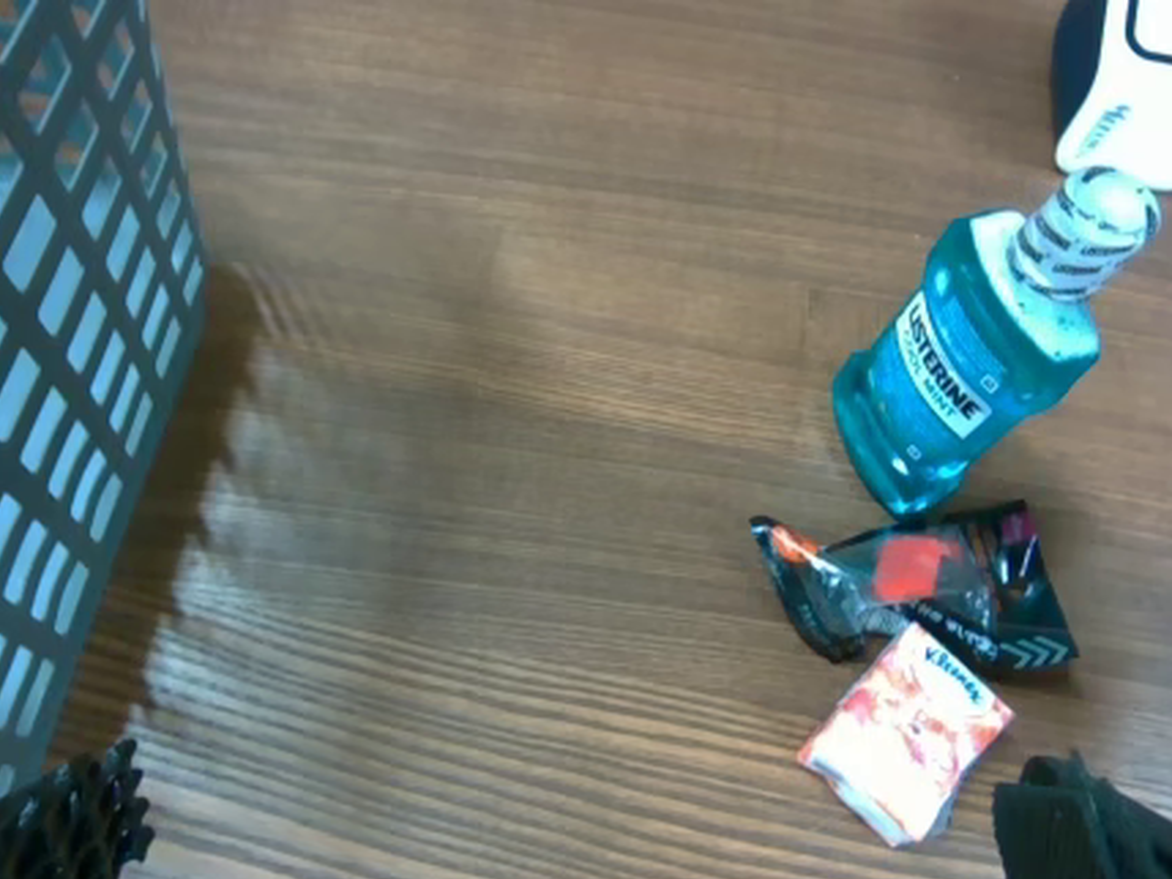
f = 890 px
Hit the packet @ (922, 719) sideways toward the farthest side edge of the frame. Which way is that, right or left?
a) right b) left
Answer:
b
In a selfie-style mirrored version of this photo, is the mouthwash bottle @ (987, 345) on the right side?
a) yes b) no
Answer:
b
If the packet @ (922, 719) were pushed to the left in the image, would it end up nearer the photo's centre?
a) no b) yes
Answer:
b
